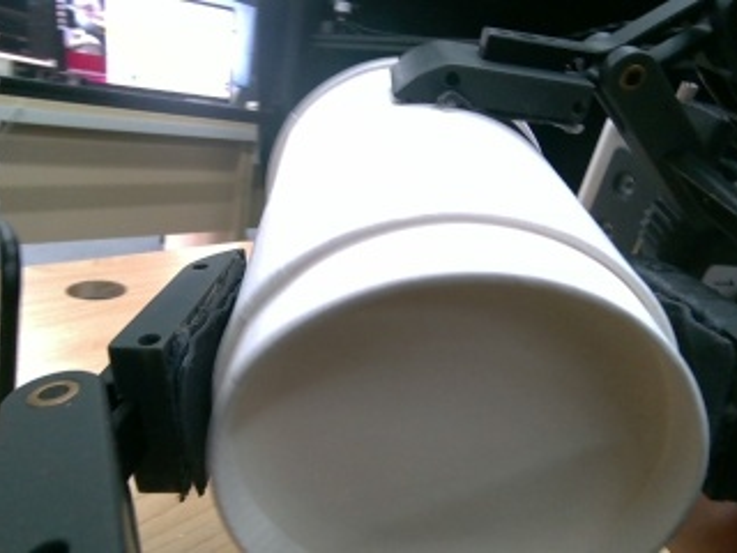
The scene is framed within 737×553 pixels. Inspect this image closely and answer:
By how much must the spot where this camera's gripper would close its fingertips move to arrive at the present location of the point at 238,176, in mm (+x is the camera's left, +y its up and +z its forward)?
(529, 407, 1885)

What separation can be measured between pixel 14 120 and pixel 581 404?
5.565ft

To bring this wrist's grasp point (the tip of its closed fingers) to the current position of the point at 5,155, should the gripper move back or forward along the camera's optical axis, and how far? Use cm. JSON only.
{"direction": "forward", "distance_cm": 127.1}

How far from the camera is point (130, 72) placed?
1.93 metres

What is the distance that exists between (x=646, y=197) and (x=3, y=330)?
0.23m

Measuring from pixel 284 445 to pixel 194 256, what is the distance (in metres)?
0.56

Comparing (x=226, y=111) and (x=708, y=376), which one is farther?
(x=226, y=111)

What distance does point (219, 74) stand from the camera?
7.087 feet

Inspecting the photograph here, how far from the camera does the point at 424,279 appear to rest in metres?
0.06

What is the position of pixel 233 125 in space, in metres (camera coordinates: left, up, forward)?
(0.462, 0.518, 1.718)

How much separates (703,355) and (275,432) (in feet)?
0.22

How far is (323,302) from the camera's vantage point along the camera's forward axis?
6.2cm

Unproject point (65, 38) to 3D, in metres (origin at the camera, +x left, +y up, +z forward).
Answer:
(1.075, 0.847, 1.770)

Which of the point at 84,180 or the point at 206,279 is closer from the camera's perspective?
the point at 206,279

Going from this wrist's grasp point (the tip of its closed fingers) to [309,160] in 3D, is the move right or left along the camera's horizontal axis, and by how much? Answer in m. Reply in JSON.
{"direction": "left", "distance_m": 0.022}

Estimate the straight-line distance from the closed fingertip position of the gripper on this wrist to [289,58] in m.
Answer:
1.57

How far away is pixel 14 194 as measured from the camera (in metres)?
1.43

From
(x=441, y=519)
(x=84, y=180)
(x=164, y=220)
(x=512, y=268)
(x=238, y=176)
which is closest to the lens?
(x=512, y=268)

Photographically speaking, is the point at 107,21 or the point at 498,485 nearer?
the point at 498,485

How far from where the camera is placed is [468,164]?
0.08 metres

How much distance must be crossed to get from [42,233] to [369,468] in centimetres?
175.5

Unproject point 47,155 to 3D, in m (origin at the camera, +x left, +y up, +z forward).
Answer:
(0.941, 0.354, 1.462)

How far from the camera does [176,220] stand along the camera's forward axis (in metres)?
1.85

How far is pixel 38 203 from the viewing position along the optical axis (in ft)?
4.87

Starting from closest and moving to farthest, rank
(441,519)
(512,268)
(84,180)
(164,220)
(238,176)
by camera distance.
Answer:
(512,268), (441,519), (84,180), (164,220), (238,176)

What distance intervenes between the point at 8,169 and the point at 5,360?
1.54 metres

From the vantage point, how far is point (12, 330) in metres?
0.18
